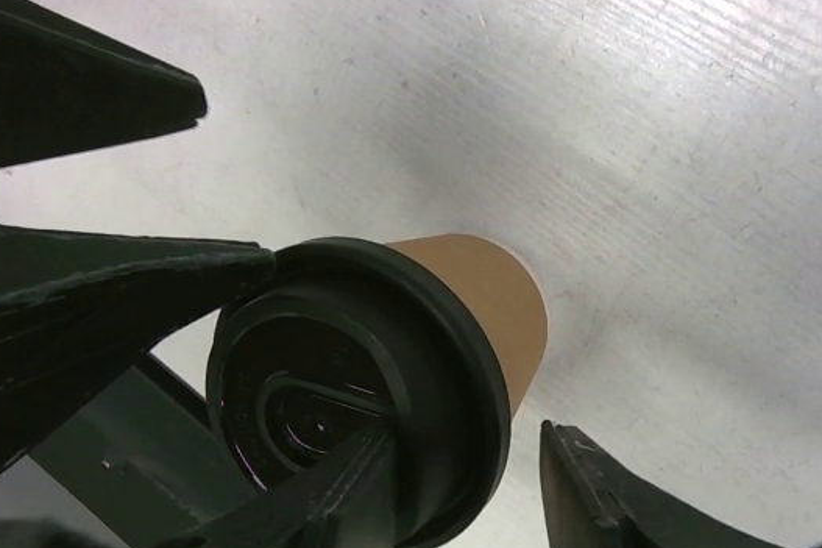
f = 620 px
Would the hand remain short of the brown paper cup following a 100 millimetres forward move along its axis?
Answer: No.
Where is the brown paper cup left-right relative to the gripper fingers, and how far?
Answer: Right: 9 millimetres.
